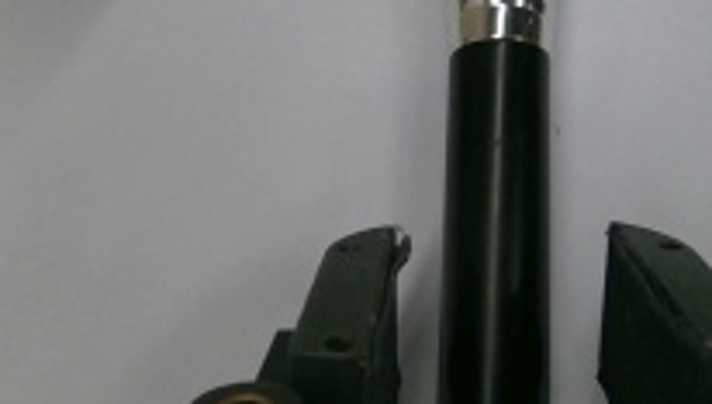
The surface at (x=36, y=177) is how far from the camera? 13.9 cm
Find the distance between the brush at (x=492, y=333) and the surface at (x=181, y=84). 7.7 cm
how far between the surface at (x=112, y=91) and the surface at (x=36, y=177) 2.0 cm
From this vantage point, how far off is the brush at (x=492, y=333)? 9.5 cm
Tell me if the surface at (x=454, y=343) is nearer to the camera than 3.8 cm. No
